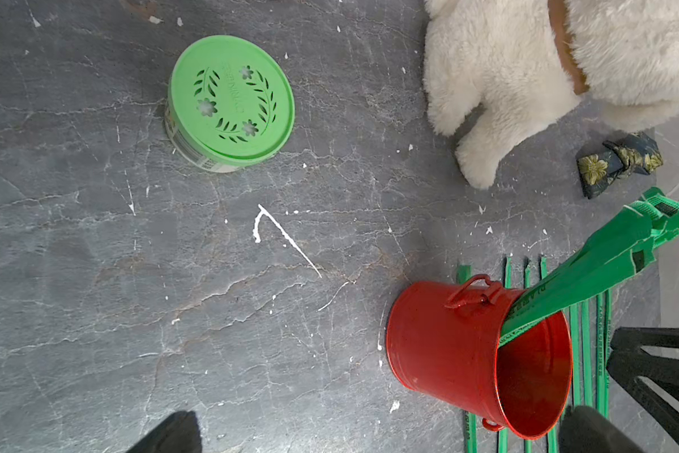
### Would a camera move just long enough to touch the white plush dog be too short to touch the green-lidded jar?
No

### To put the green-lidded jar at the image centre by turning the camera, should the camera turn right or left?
Left

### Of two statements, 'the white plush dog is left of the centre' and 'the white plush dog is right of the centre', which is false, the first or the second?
The first

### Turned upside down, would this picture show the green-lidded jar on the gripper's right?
Yes

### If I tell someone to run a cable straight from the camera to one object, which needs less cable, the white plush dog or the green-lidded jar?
The green-lidded jar

